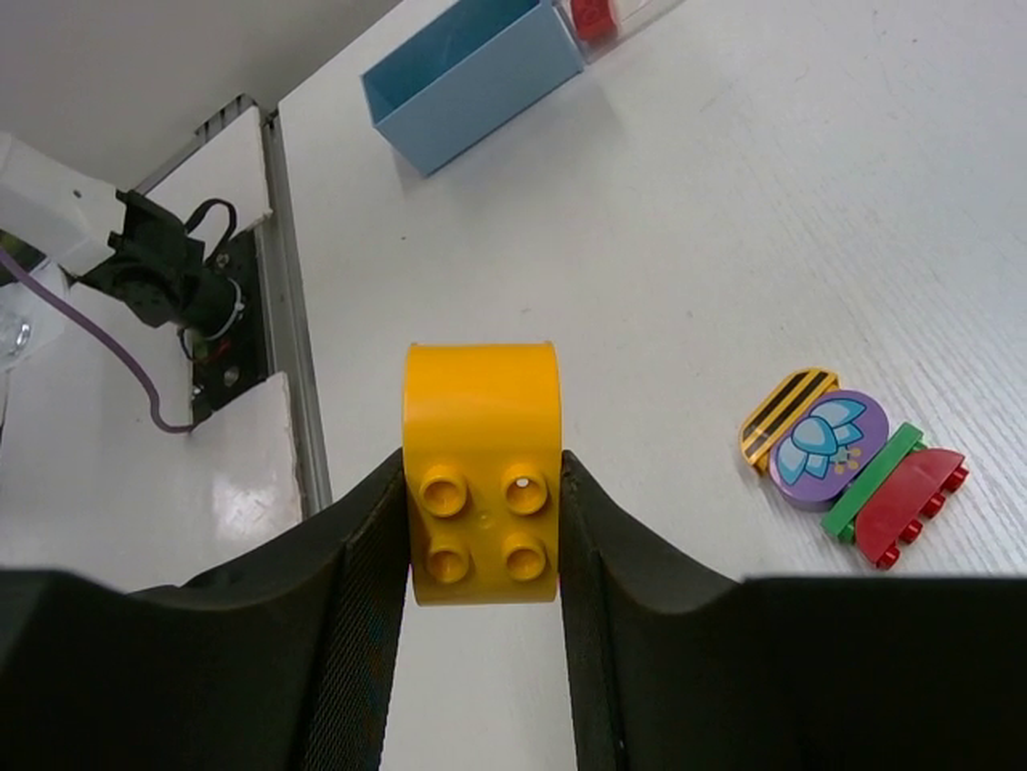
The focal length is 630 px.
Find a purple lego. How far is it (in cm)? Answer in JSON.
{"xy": [840, 434], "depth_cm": 30.8}
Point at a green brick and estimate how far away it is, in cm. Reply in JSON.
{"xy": [840, 521], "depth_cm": 29.7}
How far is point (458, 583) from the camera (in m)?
0.134
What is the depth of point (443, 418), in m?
0.125
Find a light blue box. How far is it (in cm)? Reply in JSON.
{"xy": [490, 57], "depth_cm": 48.3}
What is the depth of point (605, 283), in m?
0.440
